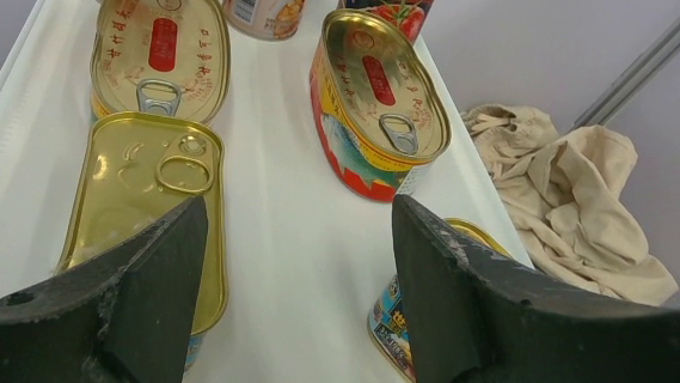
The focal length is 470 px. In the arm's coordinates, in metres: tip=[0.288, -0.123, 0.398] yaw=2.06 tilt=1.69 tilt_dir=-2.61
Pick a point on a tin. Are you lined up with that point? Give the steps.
Tin: at (381, 121)
Where the gripper would land, going straight down: (242, 320)
Offset right in the image ≈ 0.064 m
Offset up in the image ≈ 0.111 m
Image right, in the arm's axes = (cos(yaw), sin(yaw)) = (cos(2.06), sin(2.06)) = (-0.470, 0.883)
Image up, in the arm's axes = (-sin(yaw), cos(yaw)) = (-0.883, -0.470)
Move = offset right · image right + offset up · image up = 0.064 · (-0.470, 0.883) + 0.111 · (-0.883, -0.470) = (-0.128, 0.004) m
Target = tip + move = (0.288, -0.123) + (-0.128, 0.004) = (0.160, -0.119) m
Length of the move = √((-0.128)² + 0.004²) = 0.128 m
Lined up (within 0.02 m)? 0.128 ≥ 0.02, so no
